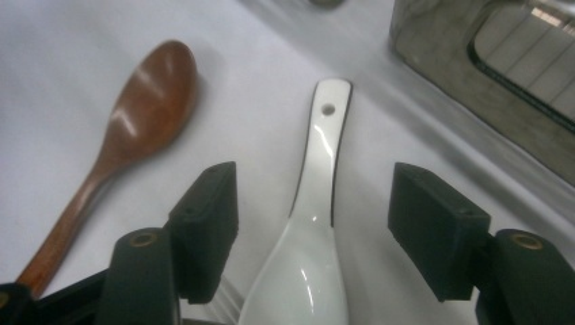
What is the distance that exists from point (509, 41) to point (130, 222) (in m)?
0.197

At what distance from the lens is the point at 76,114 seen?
0.172 meters

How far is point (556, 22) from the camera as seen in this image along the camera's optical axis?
12.1 centimetres

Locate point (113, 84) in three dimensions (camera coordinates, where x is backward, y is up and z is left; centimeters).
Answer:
(-17.0, 4.5, 10.1)

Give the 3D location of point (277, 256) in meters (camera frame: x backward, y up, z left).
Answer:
(-0.124, -0.040, 0.004)

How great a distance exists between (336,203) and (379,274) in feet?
0.112

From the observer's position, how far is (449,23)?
0.312ft

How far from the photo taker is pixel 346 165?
0.134 metres

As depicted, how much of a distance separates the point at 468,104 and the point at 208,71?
0.126 m

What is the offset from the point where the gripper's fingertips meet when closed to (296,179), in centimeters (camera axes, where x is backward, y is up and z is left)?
(-2.6, -0.1, 0.5)

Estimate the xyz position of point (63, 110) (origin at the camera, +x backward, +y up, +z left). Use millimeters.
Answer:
(-175, 31, 134)

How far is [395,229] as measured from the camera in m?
0.095

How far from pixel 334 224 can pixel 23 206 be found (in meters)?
0.177

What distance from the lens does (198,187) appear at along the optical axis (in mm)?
82

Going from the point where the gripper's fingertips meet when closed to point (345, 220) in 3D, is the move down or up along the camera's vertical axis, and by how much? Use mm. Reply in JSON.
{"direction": "down", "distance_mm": 19}

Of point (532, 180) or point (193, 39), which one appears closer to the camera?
point (532, 180)

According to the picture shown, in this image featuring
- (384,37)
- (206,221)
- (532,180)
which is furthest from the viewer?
(384,37)

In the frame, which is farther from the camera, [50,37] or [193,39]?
[50,37]

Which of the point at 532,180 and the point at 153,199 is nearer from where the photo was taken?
the point at 532,180

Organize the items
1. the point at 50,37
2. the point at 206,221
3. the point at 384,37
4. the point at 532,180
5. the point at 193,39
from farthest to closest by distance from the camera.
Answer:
the point at 50,37
the point at 193,39
the point at 384,37
the point at 532,180
the point at 206,221

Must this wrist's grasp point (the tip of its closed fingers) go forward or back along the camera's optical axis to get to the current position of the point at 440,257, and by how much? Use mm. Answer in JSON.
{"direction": "back", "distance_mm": 40}

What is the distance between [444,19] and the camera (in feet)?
0.313

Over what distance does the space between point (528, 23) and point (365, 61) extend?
68 millimetres

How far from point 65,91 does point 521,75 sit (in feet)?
0.781

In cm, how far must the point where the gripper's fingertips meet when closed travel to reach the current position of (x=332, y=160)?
1.7

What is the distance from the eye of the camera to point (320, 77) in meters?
0.145

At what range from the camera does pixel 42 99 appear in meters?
0.179
